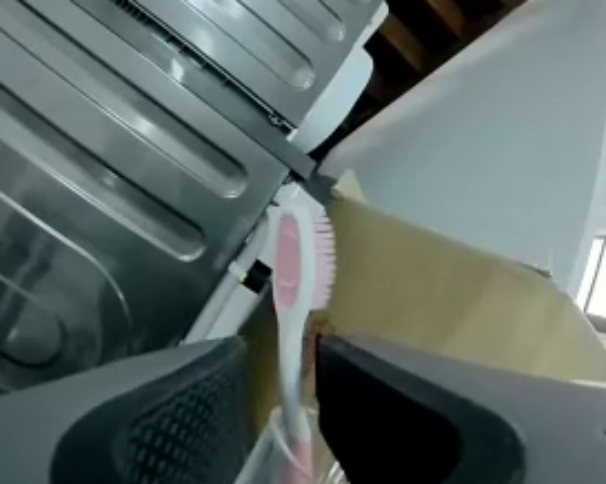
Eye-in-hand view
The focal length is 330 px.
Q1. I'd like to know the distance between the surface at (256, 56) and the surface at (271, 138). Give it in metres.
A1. 0.113 metres

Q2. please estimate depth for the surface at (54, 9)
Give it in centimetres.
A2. 27.3 centimetres

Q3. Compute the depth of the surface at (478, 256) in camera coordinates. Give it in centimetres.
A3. 38.1 centimetres

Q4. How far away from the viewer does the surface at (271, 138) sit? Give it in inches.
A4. 16.7 inches

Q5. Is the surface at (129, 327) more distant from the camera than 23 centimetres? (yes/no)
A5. Yes

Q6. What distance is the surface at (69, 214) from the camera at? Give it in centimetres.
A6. 33.2 centimetres

